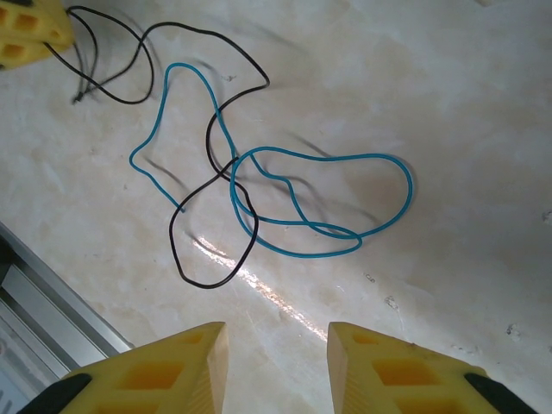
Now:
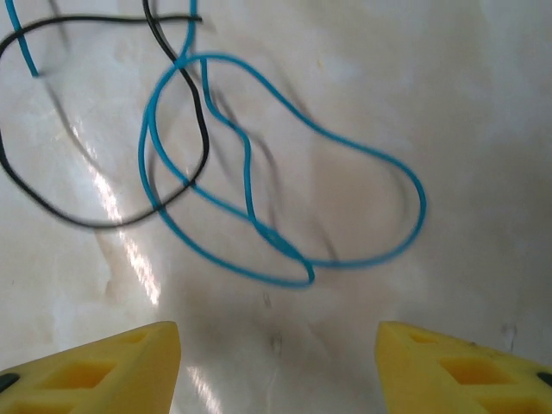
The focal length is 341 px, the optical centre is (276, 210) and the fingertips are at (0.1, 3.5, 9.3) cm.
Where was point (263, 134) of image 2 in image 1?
[299, 174]
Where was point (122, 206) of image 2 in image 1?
[236, 258]
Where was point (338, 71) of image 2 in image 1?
[334, 128]
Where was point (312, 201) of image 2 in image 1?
[346, 197]
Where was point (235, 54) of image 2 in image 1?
[264, 146]
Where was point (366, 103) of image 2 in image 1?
[357, 133]
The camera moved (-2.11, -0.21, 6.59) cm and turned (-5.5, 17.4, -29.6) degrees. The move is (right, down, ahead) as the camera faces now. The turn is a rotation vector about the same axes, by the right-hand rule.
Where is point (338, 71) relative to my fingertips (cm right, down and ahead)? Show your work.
Same point in image 1: (334, 128)
Lens distortion: small
With the camera's turn undone = (334, 128) rotated by (5.5, -17.4, 29.6) degrees = (276, 110)
Parallax in x = 276 - 338 = -62 px
Pixels from centre = 276 - 276 = 0 px
Depth = (focal length * move right - pixels from centre * move ahead) / parallax = (341 * (-2.11) - 0 * 6.59) / (-62) = (-719.51 - 0) / (-62) = -719.51 / (-62) = 11.6 cm
Right of the camera = (x - centre x) * depth / focal length = (338 - 276) * 11.6 / 341 = 2.1 cm
Down from the camera = (y - centre y) * depth / focal length = (71 - 210) * 11.6 / 341 = -4.7 cm
From the fingertips = (right, down, depth) - fingertips = (2.1, -4.7, 11.6) - (0.1, 3.5, 9.3) = (2.0, -8.2, 2.3) cm
Would the fingertips close on that exact spot? no
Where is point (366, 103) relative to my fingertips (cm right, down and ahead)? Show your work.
Same point in image 1: (357, 133)
Lens distortion: small
With the camera's turn undone = (357, 133) rotated by (5.5, -17.4, 29.6) degrees = (292, 127)
Parallax in x = 292 - 366 = -74 px
Pixels from centre = 292 - 276 = 16 px
Depth = (focal length * move right - pixels from centre * move ahead) / parallax = (341 * (-2.11) - 16 * 6.59) / (-74) = (-719.51 - 105.44) / (-74) = -824.95 / (-74) = 11.1 cm
Right of the camera = (x - centre x) * depth / focal length = (366 - 276) * 11.1 / 341 = 2.9 cm
Down from the camera = (y - centre y) * depth / focal length = (103 - 210) * 11.1 / 341 = -3.5 cm
From the fingertips = (right, down, depth) - fingertips = (2.9, -3.5, 11.1) - (0.1, 3.5, 9.3) = (2.8, -7.0, 1.8) cm
Would the fingertips close on that exact spot? no
